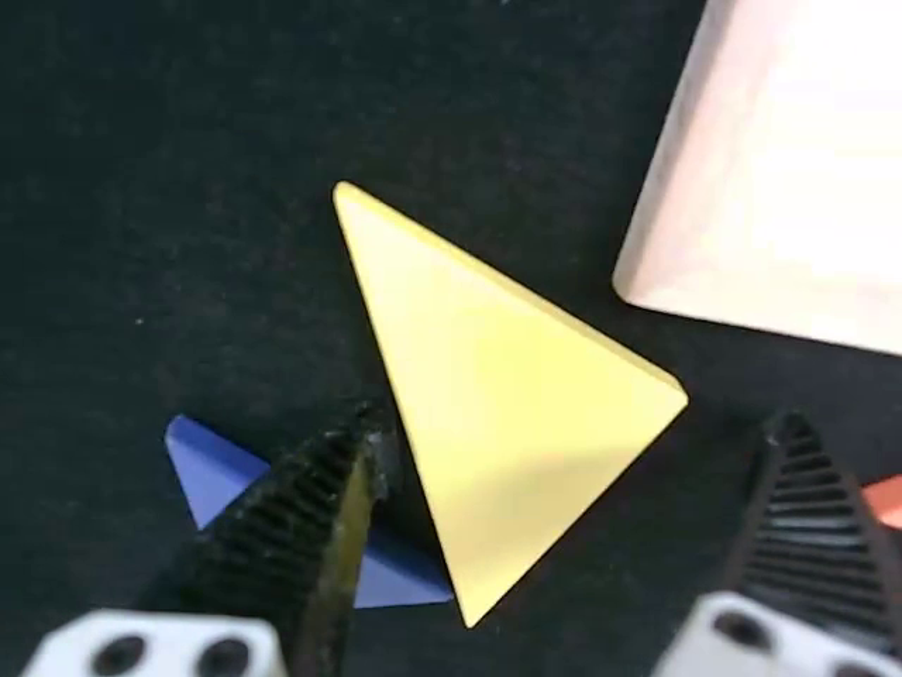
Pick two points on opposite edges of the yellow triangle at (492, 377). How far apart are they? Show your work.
True span ≈ 3.8 cm
Edge pixels: (398, 407), (612, 340)
Apparent span = √((612 − 398)² + (407 − 340)²) = 224 px
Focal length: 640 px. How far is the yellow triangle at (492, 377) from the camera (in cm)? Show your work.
Depth = focal length × true span / apparent span = 640 × 3.8 / 224 = 10.9 cm
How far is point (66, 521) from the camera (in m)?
0.125
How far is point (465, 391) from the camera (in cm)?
10.9
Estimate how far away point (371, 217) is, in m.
0.095
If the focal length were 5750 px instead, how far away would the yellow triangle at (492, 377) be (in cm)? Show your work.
Depth = focal length × true span / apparent span = 5750 × 3.8 / 224 = 97.5 cm
